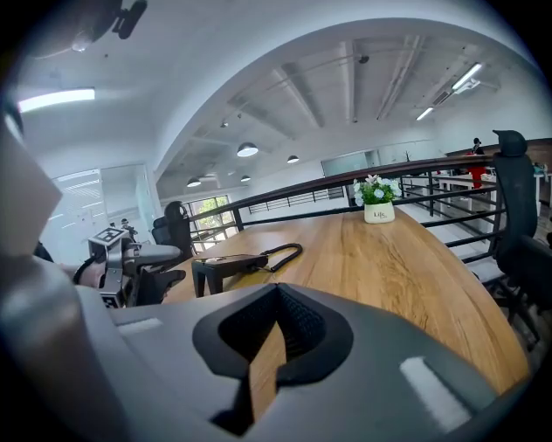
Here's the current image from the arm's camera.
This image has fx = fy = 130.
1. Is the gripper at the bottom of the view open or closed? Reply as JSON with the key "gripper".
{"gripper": "open"}
2. How far apart, point to point, are pixel <272, 339> and the potted plant near <378, 200>, in centimetres? Return JSON.
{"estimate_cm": 53.0}
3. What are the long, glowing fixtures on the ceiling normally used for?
Lighting the room
4. distance camera the potted plant near <378, 200>
(in centimetres) Return JSON.
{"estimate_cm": 41.8}
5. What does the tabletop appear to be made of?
Wood
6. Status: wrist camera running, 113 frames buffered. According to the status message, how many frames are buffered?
113 frames
7. Which is at less depth: pixel <320, 229> or pixel <272, 339>? Return JSON.
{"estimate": "pixel <272, 339>"}
8. Is it the case that pixel <307, 227> is closer to the camera than pixel <167, 170>? Return JSON.
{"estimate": true}
